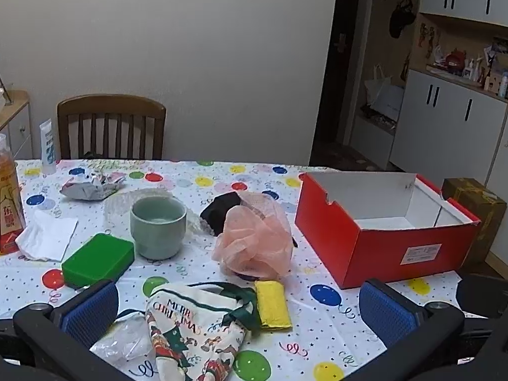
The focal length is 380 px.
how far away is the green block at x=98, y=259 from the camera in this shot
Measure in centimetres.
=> That's 50.8 centimetres.
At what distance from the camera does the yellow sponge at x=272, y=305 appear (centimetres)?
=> About 48.7 centimetres from the camera.
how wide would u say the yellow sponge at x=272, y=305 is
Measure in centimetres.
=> Somewhere near 4.2 centimetres.
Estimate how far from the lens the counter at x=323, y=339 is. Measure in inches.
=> Estimated at 18.0 inches.
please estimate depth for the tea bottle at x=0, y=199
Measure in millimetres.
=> It's about 484 millimetres away.
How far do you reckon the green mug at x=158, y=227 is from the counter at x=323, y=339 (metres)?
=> Looks like 0.279 metres.
